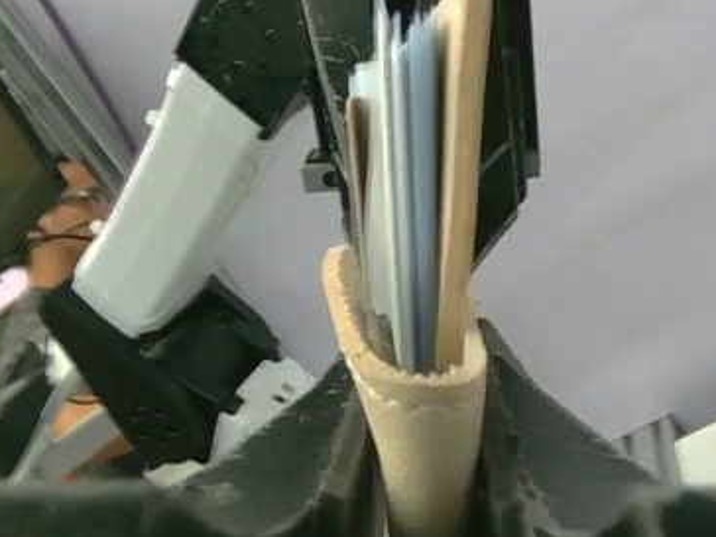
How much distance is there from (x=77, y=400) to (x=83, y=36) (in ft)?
1.08

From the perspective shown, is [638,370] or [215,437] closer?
[215,437]

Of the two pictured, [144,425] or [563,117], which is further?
[563,117]

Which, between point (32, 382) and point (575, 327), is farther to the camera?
point (575, 327)

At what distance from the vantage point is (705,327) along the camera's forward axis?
2.424ft

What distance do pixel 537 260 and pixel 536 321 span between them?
6.1 cm

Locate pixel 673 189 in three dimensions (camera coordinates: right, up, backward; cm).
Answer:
(26.9, 6.7, -69.8)

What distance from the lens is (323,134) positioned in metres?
0.28

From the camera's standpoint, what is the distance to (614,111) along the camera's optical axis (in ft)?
2.25

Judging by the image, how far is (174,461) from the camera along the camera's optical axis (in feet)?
1.69

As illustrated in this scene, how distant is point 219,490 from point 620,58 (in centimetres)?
66.0

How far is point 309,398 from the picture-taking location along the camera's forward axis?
0.11m

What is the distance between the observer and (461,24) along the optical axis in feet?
0.28

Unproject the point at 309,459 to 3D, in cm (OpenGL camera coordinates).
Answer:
(-0.5, -1.9, -8.6)

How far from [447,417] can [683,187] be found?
2.186 feet

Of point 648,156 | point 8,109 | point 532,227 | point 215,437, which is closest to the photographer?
point 215,437

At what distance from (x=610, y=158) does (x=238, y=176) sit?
0.40 metres

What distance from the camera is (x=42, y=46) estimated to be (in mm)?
774

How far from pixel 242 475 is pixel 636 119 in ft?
2.17

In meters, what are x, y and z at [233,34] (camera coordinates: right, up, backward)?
(-0.051, 0.098, -0.358)

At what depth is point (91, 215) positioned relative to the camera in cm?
71.6

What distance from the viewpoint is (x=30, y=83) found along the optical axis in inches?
30.56

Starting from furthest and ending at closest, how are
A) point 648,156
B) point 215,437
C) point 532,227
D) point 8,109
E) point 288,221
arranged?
point 288,221, point 532,227, point 648,156, point 8,109, point 215,437
